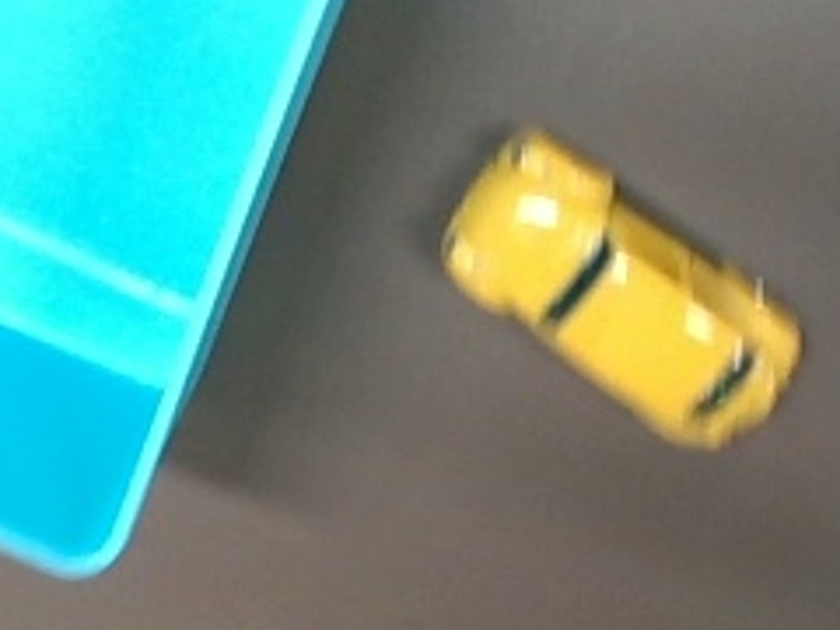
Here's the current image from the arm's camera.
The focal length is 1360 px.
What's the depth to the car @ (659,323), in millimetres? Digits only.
370
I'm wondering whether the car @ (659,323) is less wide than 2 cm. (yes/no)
no
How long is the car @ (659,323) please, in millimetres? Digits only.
106
